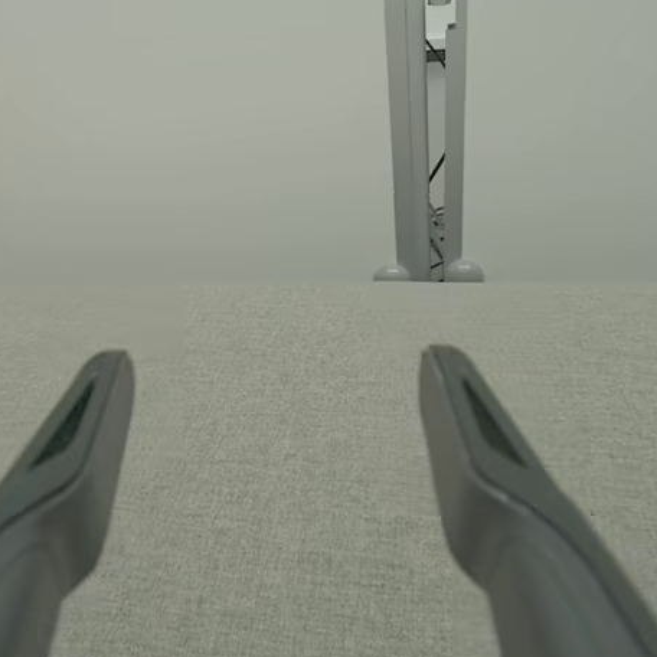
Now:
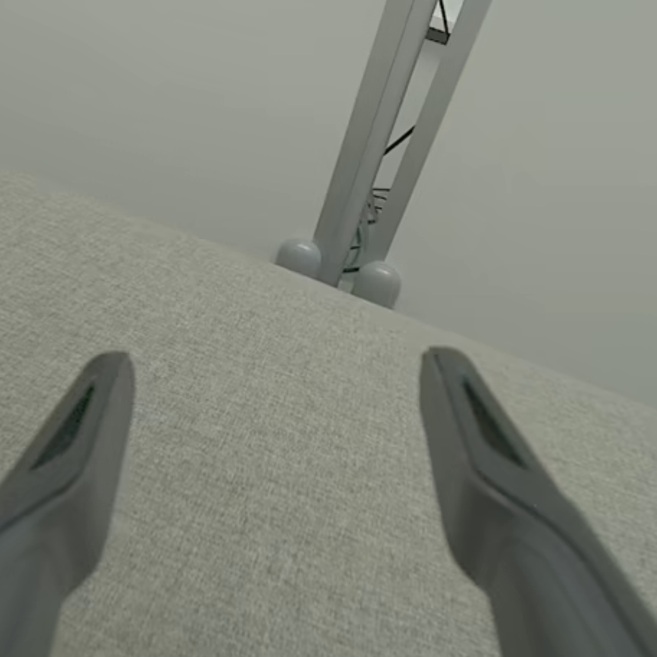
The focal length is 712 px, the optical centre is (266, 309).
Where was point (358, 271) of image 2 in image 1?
[444, 272]
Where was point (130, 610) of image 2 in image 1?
[360, 469]
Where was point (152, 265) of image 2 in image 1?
[292, 304]
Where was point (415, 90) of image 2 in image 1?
[436, 116]
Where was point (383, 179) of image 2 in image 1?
[436, 199]
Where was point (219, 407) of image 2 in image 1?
[370, 365]
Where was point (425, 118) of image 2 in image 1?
[452, 135]
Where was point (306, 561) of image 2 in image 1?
hidden
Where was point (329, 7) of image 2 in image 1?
[346, 83]
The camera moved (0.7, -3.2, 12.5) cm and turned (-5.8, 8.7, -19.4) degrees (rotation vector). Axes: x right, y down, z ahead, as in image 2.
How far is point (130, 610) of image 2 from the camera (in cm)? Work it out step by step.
In image 1: (360, 469)
Lens distortion: small
With the camera's turn undone = (360, 469) rotated by (5.8, -8.7, 19.4) degrees = (207, 399)
Parallax in y = 399 - 610 = -211 px
Pixels from centre = 399 - 309 = 90 px
Depth = (focal length * move down - pixels from centre * move ahead) / parallax = (712 * (-3.2) - 90 * 12.5) / (-211) = (-2278.4 - 1125) / (-211) = -3403.4 / (-211) = 16.1 cm
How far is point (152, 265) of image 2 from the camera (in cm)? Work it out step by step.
In image 1: (292, 304)
Lens distortion: small
With the camera's turn undone = (292, 304) rotated by (5.8, -8.7, 19.4) degrees = (198, 223)
Parallax in x = 198 - 152 = 46 px
Pixels from centre = 198 - 266 = -68 px
Depth = (focal length * move right - pixels from centre * move ahead) / parallax = (712 * 0.7 - (-68) * 12.5) / 46 = (498.4 - (-850)) / 46 = 1348.4 / 46 = 29.3 cm
